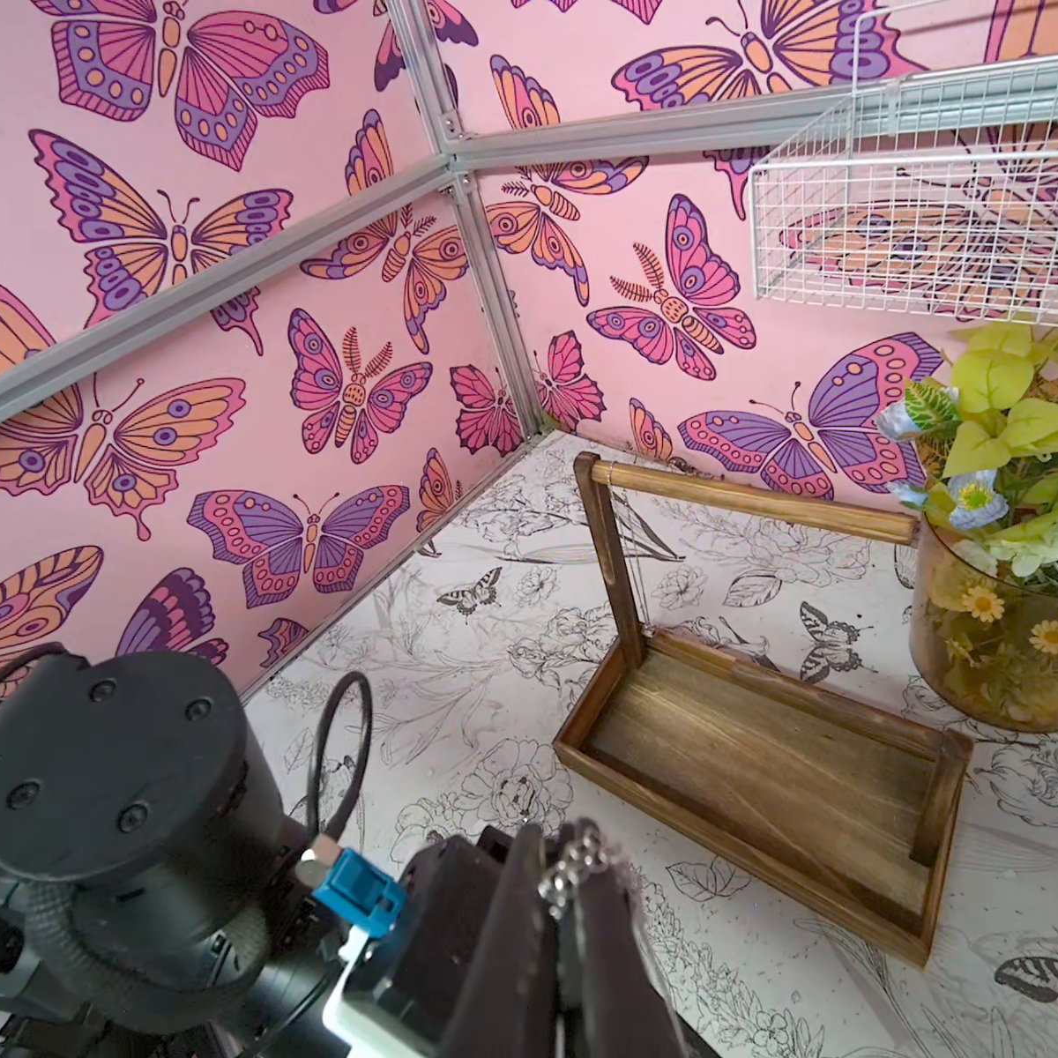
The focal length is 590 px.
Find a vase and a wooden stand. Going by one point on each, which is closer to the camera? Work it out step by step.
Vase: at (1024, 655), depth ≈ 42.8 cm
Wooden stand: at (808, 784), depth ≈ 49.6 cm
Comparison: 42.8 < 49.6
Answer: vase
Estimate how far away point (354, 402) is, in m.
0.81
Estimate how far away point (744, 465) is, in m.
0.78
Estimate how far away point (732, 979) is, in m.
0.42
